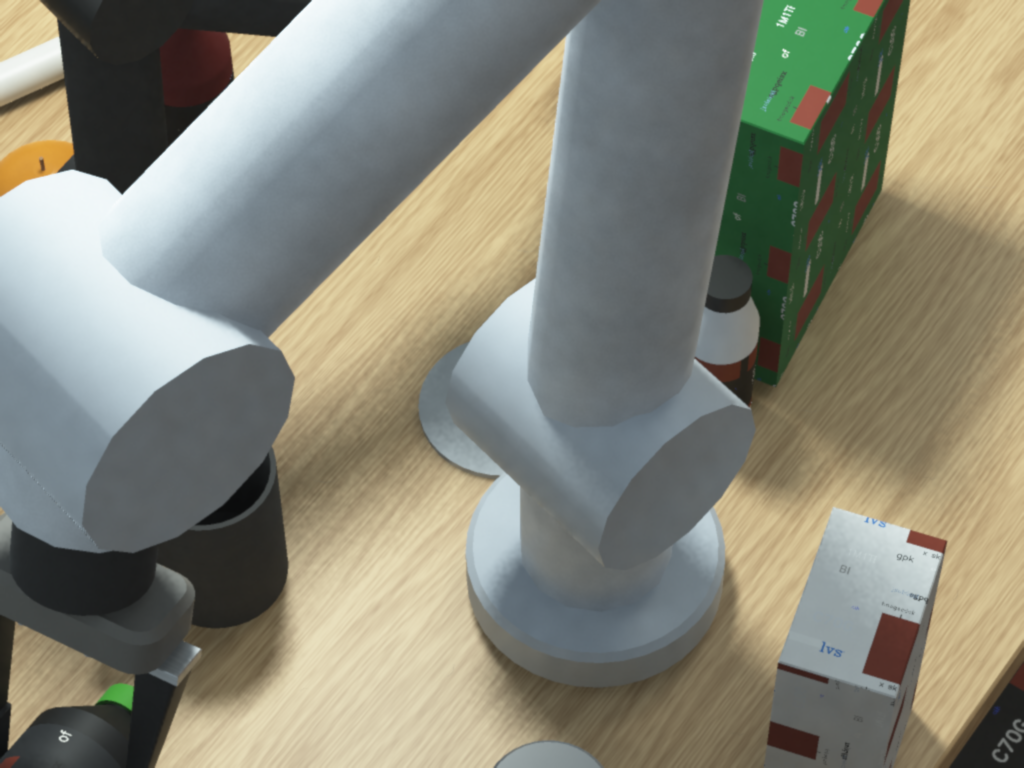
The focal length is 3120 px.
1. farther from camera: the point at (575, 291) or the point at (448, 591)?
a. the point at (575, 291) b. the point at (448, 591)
b. the point at (448, 591)
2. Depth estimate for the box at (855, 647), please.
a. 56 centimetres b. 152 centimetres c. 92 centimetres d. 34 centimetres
b. 152 centimetres
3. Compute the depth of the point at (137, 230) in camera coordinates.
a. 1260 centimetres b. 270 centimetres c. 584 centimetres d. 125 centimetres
d. 125 centimetres
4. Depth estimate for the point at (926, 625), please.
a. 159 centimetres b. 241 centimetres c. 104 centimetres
a. 159 centimetres
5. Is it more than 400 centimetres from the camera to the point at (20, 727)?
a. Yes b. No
b. No
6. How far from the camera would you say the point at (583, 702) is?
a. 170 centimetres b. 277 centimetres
a. 170 centimetres
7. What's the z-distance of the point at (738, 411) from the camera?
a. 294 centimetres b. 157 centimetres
b. 157 centimetres
